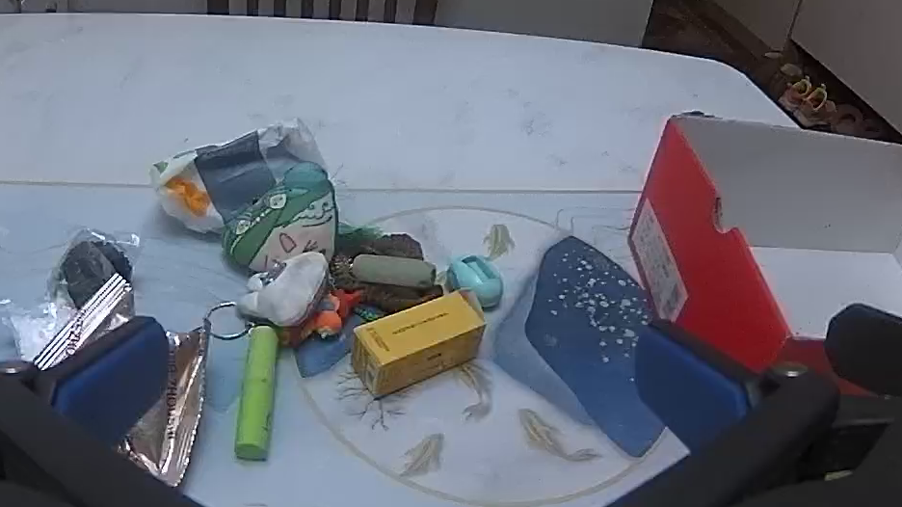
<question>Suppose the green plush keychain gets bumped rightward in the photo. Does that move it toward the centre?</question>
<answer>yes</answer>
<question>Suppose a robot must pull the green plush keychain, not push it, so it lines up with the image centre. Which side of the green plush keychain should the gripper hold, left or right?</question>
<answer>right</answer>
